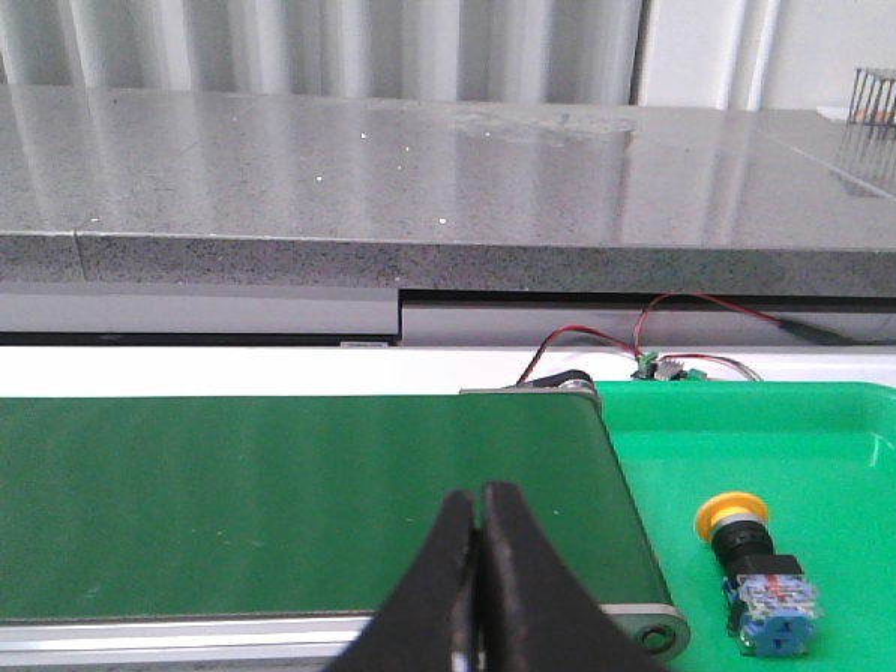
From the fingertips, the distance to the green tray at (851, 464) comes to 38.3 cm.
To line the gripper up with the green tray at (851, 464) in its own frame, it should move 21.7 cm to the right and 14.7 cm down.
